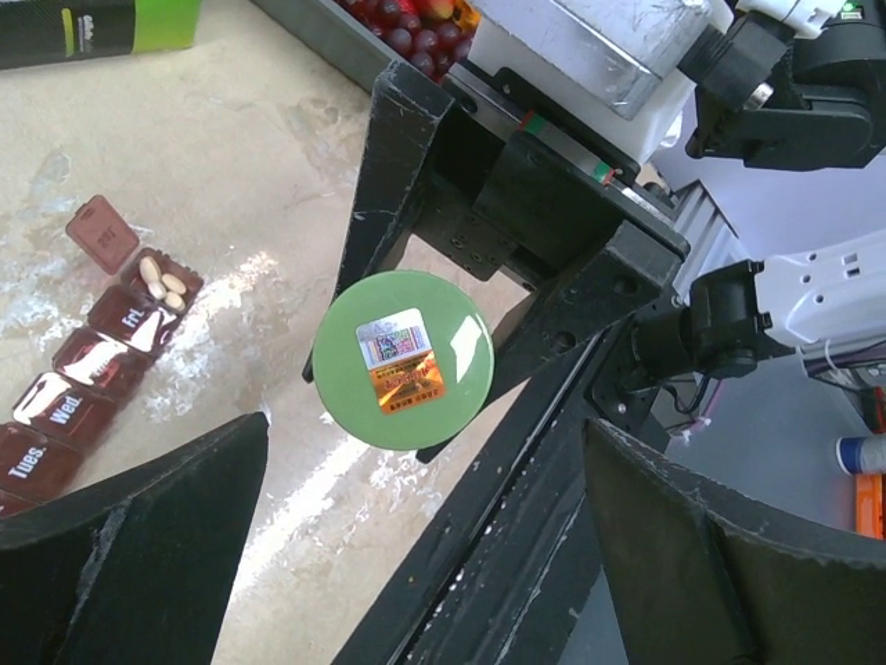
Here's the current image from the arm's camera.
Operator: Would the white pill at (170, 280) have to move rightward in the picture to reach its centre?
Robot: yes
Operator: Which side should I shove the black-and-lime box at (42, 31) from, left or right, so it slides out of the frame across the more distant side edge?
Robot: left
